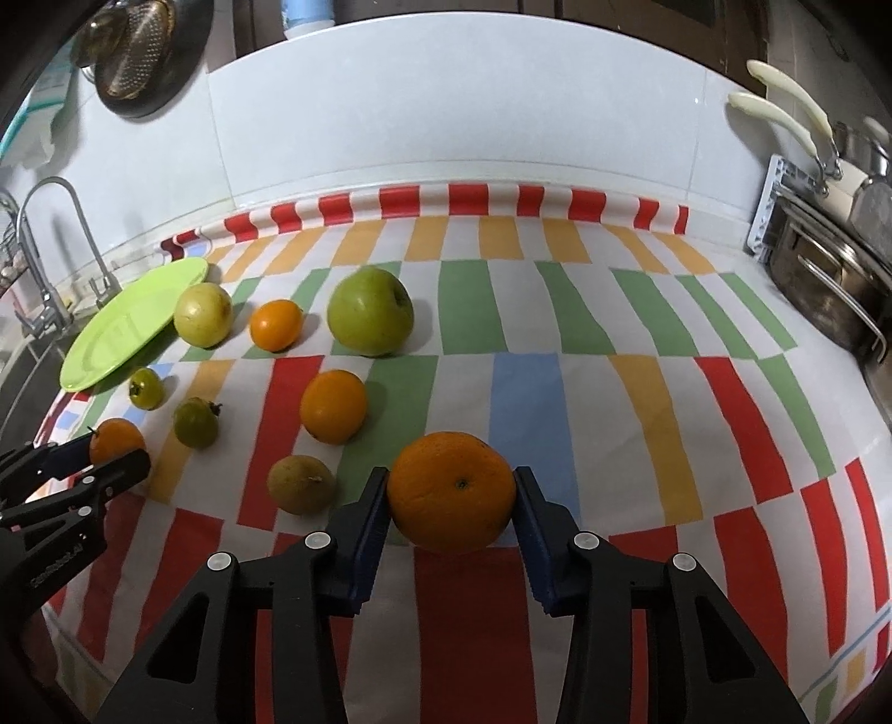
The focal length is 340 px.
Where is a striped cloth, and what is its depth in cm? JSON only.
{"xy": [639, 368], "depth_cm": 18.7}
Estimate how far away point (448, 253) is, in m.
0.28
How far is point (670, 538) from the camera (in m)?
0.12
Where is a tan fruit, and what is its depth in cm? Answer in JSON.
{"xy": [301, 486], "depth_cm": 12.3}
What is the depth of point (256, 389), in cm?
18.5
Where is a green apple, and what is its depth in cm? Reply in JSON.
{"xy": [369, 307], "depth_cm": 16.9}
